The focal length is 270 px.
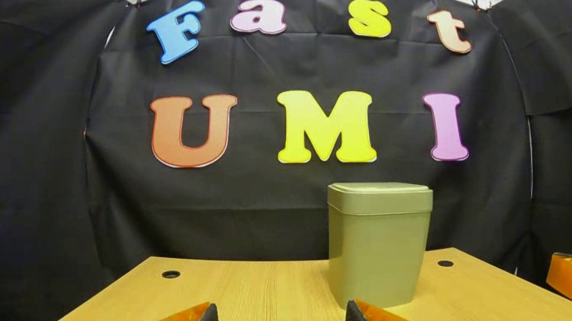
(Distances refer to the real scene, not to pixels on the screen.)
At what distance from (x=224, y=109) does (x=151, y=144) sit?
28.1 cm

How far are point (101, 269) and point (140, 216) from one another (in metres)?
0.30

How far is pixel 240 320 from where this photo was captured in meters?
0.41

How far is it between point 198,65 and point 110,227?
2.395 feet

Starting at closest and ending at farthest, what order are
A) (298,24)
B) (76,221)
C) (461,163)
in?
(76,221)
(461,163)
(298,24)

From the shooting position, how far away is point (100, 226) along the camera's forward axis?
738 millimetres

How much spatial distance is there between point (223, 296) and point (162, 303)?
13.9 cm

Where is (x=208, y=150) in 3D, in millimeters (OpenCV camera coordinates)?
(-251, -41, 839)

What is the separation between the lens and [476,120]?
848 millimetres

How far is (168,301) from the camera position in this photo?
0.46m

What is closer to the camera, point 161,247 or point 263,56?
point 161,247

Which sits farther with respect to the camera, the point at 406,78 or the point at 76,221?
the point at 406,78

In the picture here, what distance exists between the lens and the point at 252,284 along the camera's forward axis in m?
0.57

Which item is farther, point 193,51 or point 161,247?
point 193,51

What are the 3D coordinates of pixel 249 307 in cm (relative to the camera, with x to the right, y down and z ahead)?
(-7.5, 33.6, 45.9)

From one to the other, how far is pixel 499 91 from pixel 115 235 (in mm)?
1618

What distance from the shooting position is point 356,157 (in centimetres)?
87.9

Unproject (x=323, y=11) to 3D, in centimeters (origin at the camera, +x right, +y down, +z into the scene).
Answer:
(15.5, -72.9, 95.4)

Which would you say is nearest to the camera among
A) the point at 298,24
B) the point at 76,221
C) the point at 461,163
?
the point at 76,221

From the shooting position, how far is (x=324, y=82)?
93.1 cm

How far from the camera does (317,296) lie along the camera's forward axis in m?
0.51

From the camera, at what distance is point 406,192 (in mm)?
440

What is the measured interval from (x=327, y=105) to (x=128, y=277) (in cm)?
87.7
